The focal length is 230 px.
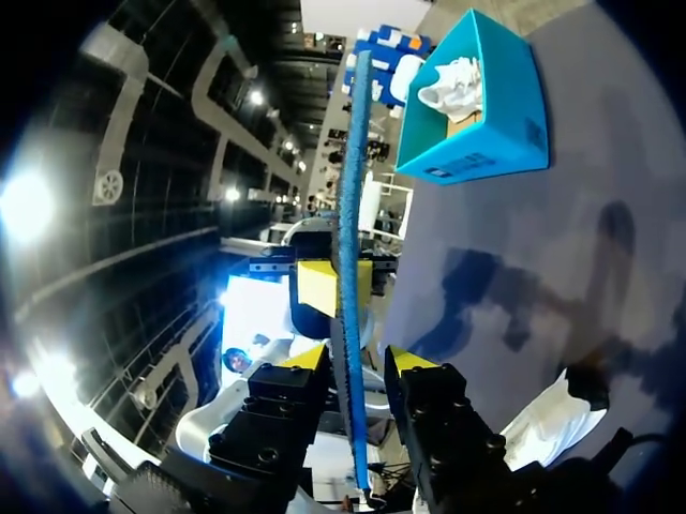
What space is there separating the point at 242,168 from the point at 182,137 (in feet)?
8.028

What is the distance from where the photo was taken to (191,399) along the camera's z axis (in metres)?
4.452

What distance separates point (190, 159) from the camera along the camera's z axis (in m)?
3.810

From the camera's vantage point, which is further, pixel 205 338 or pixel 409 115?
pixel 205 338

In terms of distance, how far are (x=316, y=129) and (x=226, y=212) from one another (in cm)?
393.7

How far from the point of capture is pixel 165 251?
12.387 ft

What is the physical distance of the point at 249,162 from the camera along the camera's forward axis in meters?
5.883

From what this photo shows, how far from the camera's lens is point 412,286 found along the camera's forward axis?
0.703 m

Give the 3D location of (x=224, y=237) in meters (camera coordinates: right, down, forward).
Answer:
(-3.849, -0.759, 5.683)

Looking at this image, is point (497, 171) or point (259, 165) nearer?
point (497, 171)

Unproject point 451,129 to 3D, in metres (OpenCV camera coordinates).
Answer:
(0.264, -0.379, 0.515)

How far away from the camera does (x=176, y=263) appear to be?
417.2 centimetres

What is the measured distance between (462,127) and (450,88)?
14.6 centimetres

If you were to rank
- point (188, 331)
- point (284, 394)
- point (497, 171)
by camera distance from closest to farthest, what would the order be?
point (284, 394), point (497, 171), point (188, 331)

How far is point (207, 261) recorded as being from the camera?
5.191 meters

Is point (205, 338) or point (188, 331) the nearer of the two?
point (188, 331)

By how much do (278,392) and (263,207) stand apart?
730.5cm

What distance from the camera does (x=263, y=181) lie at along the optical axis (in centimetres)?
649.5

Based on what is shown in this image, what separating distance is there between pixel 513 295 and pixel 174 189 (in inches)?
228.01

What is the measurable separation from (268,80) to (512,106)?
812.0 centimetres

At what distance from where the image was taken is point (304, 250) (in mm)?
197

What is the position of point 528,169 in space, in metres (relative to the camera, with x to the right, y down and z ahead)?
(0.275, -0.151, 0.263)

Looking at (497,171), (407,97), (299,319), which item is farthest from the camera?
(407,97)
